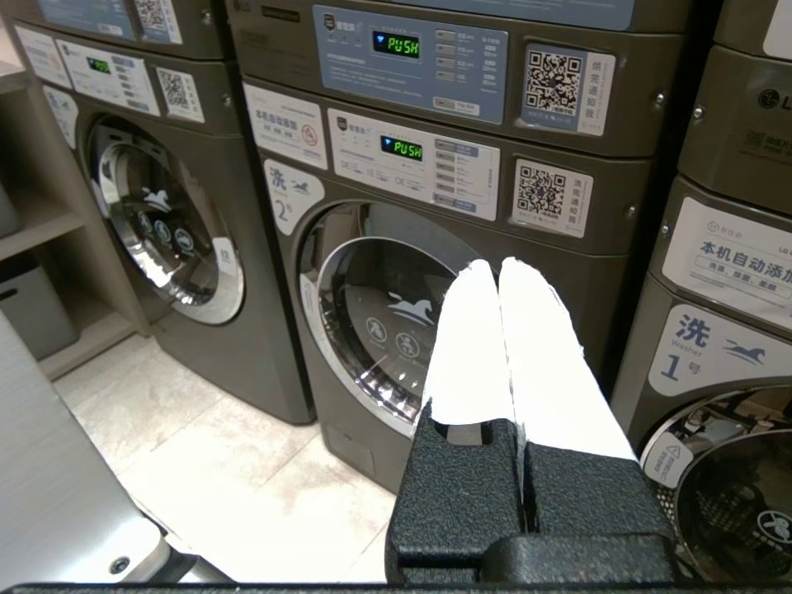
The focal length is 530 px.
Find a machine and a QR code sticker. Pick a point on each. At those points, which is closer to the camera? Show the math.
Machine: at (143, 106), depth: about 104.1 cm
QR code sticker: at (554, 68), depth: about 58.3 cm
Comparison: 58.3 < 104.1
Closer to the camera: QR code sticker
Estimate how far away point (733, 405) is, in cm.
66.6
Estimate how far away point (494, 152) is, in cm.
67.5
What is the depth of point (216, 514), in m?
1.324
